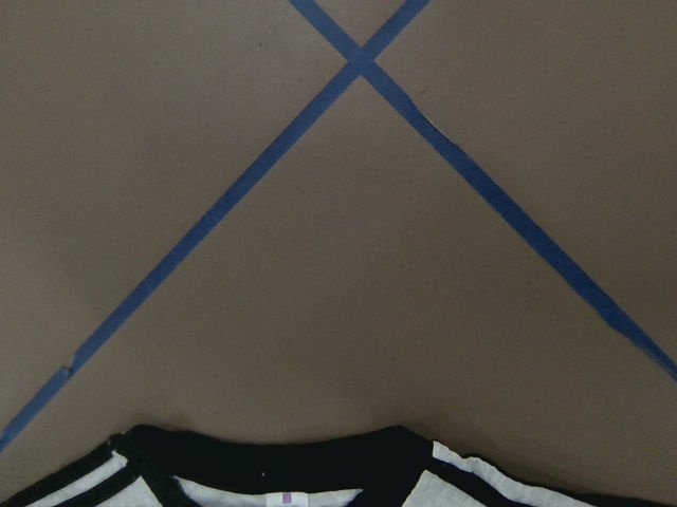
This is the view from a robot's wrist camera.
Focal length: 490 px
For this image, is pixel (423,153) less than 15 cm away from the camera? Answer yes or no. no
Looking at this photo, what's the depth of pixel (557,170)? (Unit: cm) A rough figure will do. Approximately 25 cm.
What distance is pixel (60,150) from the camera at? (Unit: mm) About 314 mm.
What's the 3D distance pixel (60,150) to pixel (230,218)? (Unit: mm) Just about 125 mm.
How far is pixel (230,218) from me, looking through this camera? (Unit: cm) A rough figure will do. About 29 cm.
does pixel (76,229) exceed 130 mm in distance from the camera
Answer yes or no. yes
